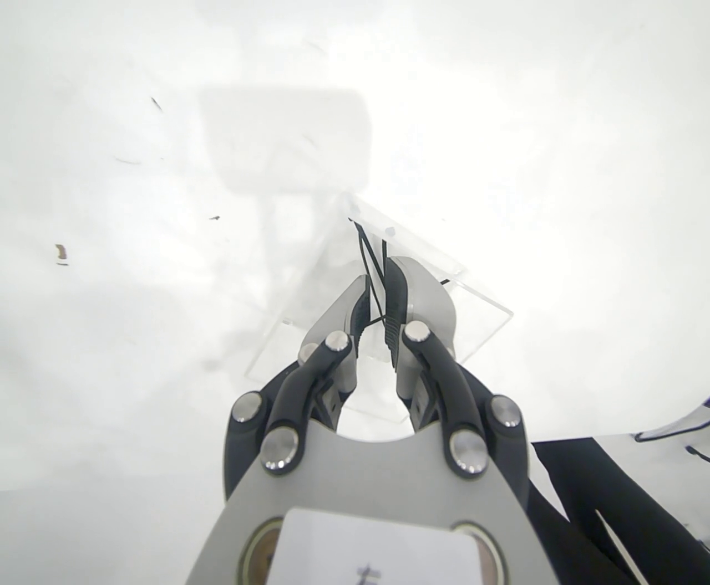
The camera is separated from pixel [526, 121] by 11.8 cm.
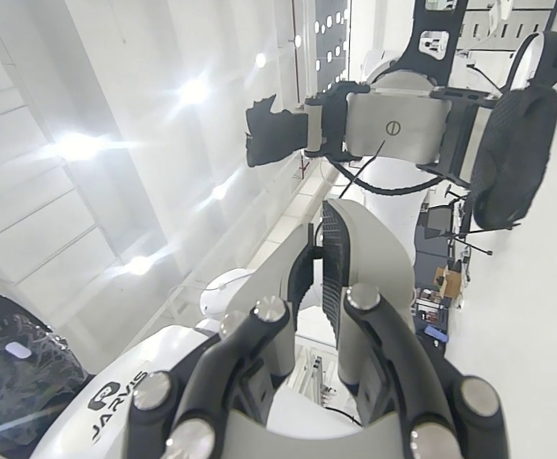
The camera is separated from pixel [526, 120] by 15.0 cm.
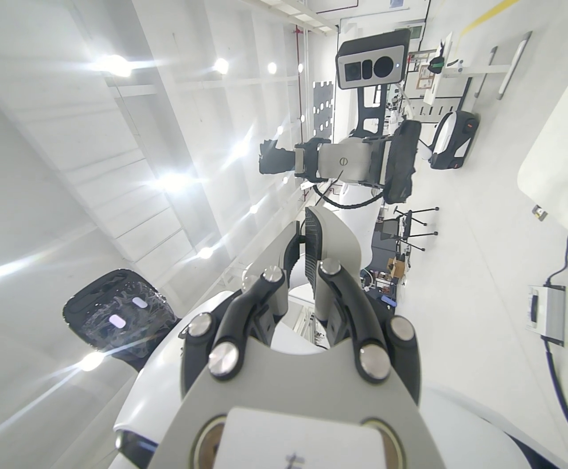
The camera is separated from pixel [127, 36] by 280.2 cm.
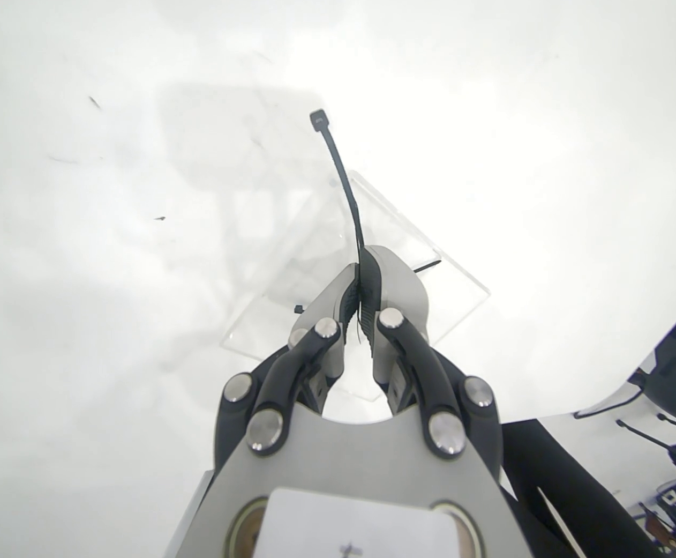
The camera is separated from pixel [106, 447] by 20.8 cm.
